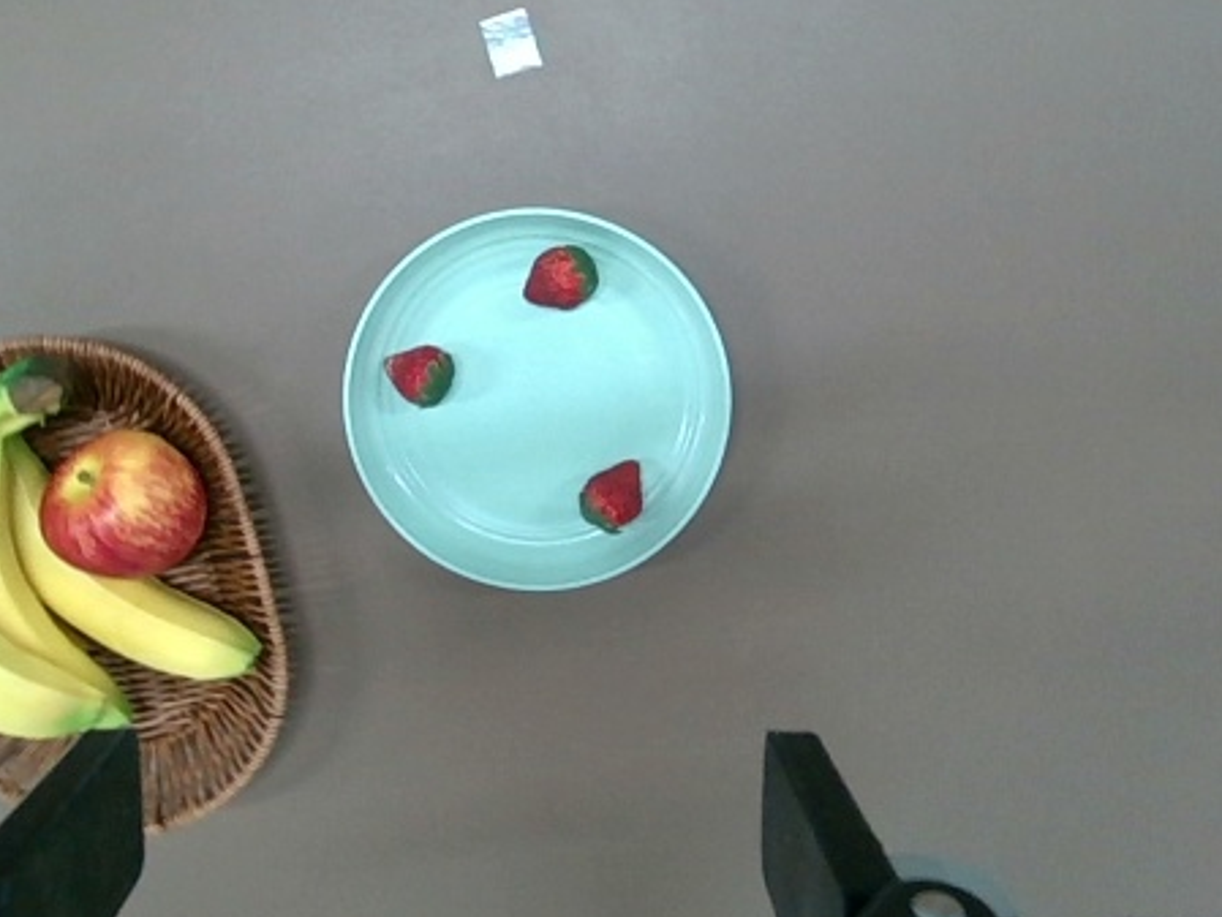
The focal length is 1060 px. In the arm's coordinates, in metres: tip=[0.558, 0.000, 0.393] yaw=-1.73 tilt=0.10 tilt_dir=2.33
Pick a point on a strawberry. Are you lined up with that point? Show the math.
Strawberry: at (564, 276)
Going straight down, the gripper lands at: (550, 346)
Offset right in the picture ~ 0.008 m
Offset up in the picture ~ 0.038 m
Picture right, in the arm's axes = (cos(yaw), sin(yaw)) = (cos(-1.73), sin(-1.73)) = (-0.159, -0.987)
Picture up, in the arm's axes = (-sin(yaw), cos(yaw)) = (0.987, -0.159)
Move = offset right * picture right + offset up * picture up = 0.008 * (-0.159, -0.987) + 0.038 * (0.987, -0.159) = (0.036, -0.014) m
New position = tip + move = (0.558, 0.000) + (0.036, -0.014) = (0.594, -0.014) m
Distance to move = sqrt(0.036**2 + (-0.014)**2) = 0.039 m
Lined up (within 0.02 m)? 0.039 >= 0.02, so no
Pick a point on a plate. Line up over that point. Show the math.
Plate: at (564, 395)
Going straight down, the gripper lands at: (550, 346)
Offset right in the picture ~ 0.007 m
Offset up in the picture ~ -0.026 m
Picture right, in the arm's axes = (cos(yaw), sin(yaw)) = (cos(-1.73), sin(-1.73)) = (-0.159, -0.987)
Picture up, in the arm's axes = (-sin(yaw), cos(yaw)) = (0.987, -0.159)
Move = offset right * picture right + offset up * picture up = 0.007 * (-0.159, -0.987) + (-0.026) * (0.987, -0.159) = (-0.027, -0.003) m
New position = tip + move = (0.558, 0.000) + (-0.027, -0.003) = (0.531, -0.003) m
Distance to move = sqrt((-0.027)**2 + (-0.003)**2) = 0.027 m
Lined up to begin with (within 0.02 m)? 0.027 >= 0.02, so no
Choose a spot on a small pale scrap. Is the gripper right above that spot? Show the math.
Small pale scrap: at (510, 44)
Going straight down, the gripper lands at: (550, 346)
Offset right in the picture ~ -0.019 m
Offset up in the picture ~ 0.154 m
Picture right, in the arm's axes = (cos(yaw), sin(yaw)) = (cos(-1.73), sin(-1.73)) = (-0.159, -0.987)
Picture up, in the arm's axes = (-sin(yaw), cos(yaw)) = (0.987, -0.159)
Move = offset right * picture right + offset up * picture up = -0.019 * (-0.159, -0.987) + 0.154 * (0.987, -0.159) = (0.155, -0.006) m
New position = tip + move = (0.558, 0.000) + (0.155, -0.006) = (0.713, -0.006) m
Distance to move = sqrt(0.155**2 + (-0.006)**2) = 0.155 m
Lined up (within 0.02 m)? 0.155 >= 0.02, so no
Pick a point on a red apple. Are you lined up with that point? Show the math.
Red apple: at (123, 504)
Going straight down, the gripper lands at: (550, 346)
Offset right in the picture ~ -0.204 m
Offset up in the picture ~ -0.064 m
Picture right, in the arm's axes = (cos(yaw), sin(yaw)) = (cos(-1.73), sin(-1.73)) = (-0.159, -0.987)
Picture up, in the arm's axes = (-sin(yaw), cos(yaw)) = (0.987, -0.159)
Move = offset right * picture right + offset up * picture up = -0.204 * (-0.159, -0.987) + (-0.064) * (0.987, -0.159) = (-0.031, 0.212) m
New position = tip + move = (0.558, 0.000) + (-0.031, 0.212) = (0.527, 0.212) m
Distance to move = sqrt((-0.031)**2 + 0.212**2) = 0.214 m
Lined up (within 0.02 m)? 0.214 >= 0.02, so no
